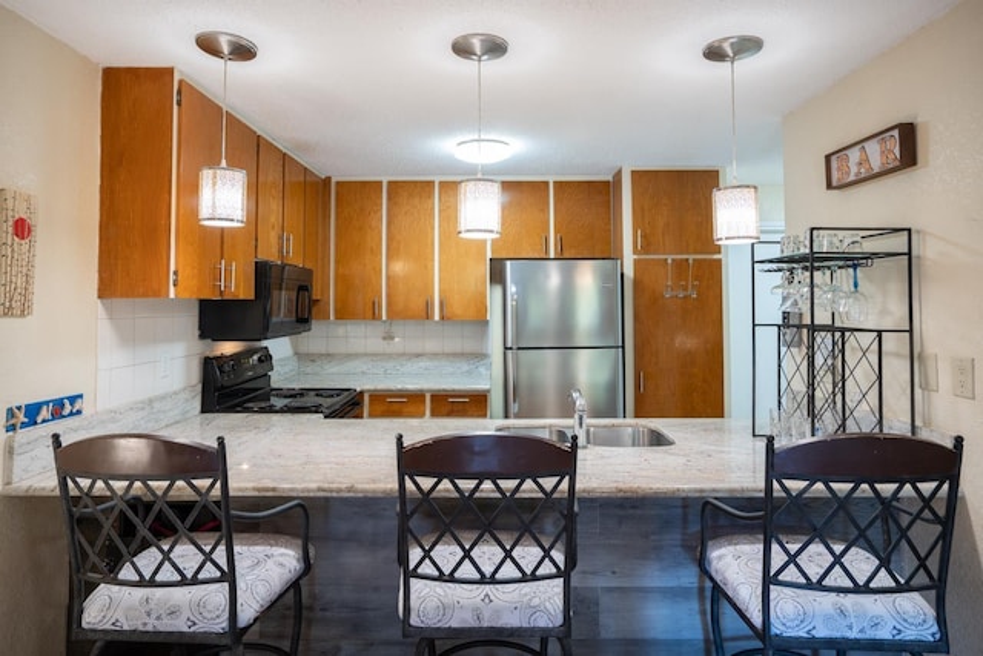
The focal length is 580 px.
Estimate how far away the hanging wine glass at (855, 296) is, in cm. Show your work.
Edge pixels: (852, 264), (859, 322)
Actual span ≈ 20.0 cm
Span in the image = sqrt((859 - 852)^2 + (322 - 264)^2) = 58 px
Depth = focal length * actual span / span in the image = 580 * 20.0 / 58 = 200.0 cm
